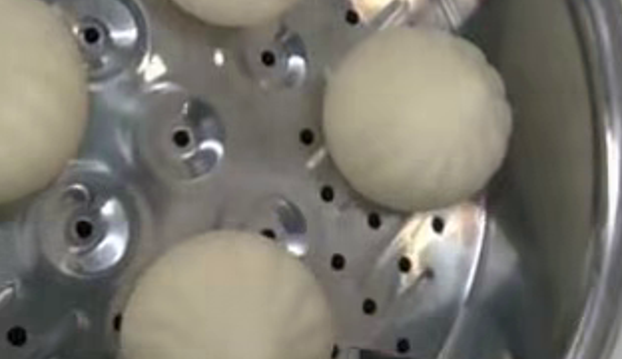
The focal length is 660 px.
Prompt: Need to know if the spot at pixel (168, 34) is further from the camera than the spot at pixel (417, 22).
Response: no

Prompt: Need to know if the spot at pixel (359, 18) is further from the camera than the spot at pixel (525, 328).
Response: yes

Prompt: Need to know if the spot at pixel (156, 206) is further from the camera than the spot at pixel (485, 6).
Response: no

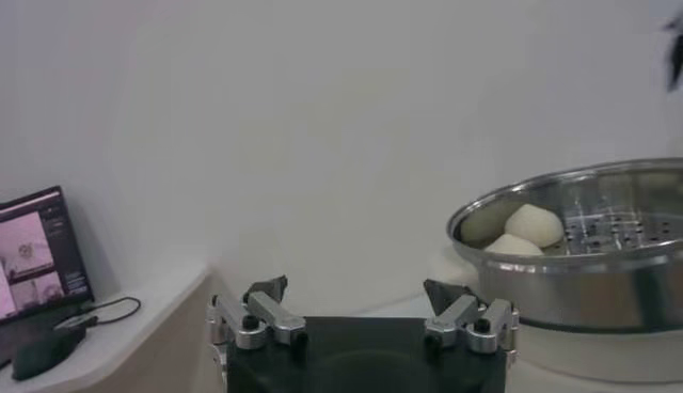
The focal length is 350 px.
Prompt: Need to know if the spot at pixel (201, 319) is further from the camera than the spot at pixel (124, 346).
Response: yes

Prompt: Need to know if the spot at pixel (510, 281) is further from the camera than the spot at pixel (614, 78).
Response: no

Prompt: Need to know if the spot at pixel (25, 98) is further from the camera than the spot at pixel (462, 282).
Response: yes

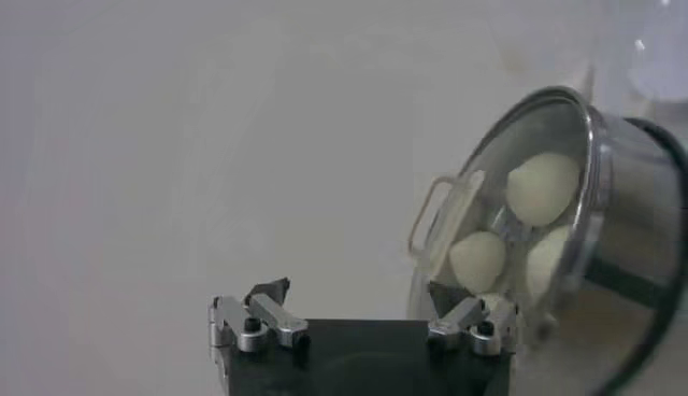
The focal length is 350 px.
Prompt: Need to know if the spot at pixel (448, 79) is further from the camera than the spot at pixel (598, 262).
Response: yes

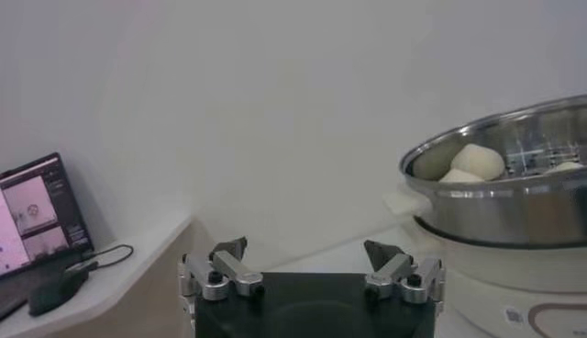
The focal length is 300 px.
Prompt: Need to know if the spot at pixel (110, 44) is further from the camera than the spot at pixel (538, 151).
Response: yes

